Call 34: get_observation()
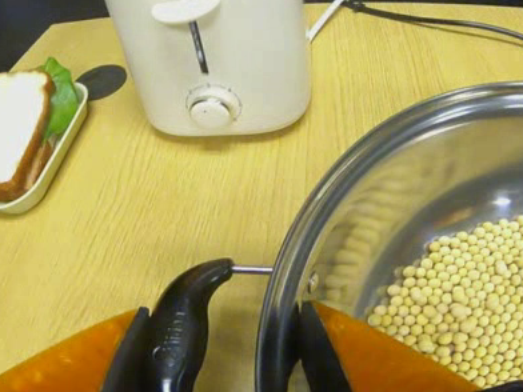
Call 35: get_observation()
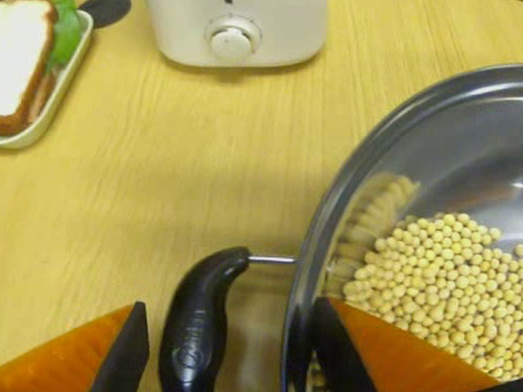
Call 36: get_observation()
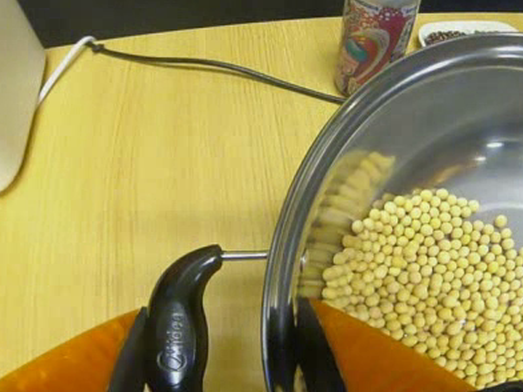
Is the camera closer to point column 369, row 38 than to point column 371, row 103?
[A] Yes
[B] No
B
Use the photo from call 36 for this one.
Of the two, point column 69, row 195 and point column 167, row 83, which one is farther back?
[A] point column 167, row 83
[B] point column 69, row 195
A
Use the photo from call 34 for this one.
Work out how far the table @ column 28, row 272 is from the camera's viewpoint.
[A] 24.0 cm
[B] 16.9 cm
A
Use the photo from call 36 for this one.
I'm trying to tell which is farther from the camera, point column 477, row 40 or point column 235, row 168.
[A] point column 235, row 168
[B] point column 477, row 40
A
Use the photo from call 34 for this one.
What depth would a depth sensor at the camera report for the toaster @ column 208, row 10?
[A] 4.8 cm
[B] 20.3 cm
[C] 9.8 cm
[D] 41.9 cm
B
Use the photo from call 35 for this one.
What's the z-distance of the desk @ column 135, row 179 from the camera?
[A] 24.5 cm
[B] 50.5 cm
A
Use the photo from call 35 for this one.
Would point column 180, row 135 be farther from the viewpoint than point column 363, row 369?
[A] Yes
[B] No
A
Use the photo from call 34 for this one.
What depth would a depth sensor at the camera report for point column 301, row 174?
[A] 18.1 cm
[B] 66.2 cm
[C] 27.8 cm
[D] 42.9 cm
C
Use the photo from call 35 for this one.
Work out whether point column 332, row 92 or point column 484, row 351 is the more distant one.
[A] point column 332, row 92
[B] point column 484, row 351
A
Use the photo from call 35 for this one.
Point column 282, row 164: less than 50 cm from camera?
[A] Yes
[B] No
A
